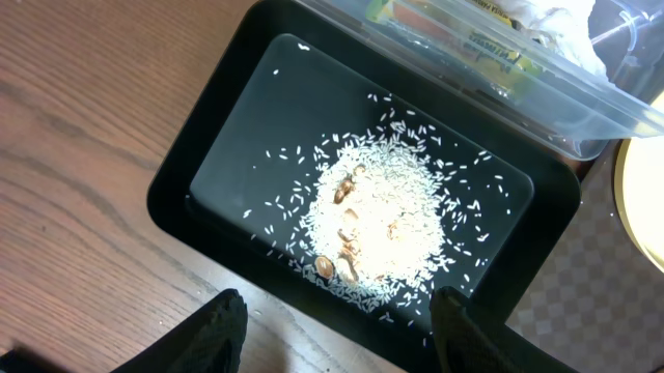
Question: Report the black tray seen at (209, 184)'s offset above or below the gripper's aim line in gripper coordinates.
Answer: Down 0.048 m.

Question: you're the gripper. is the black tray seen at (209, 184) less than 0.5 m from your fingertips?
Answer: Yes.

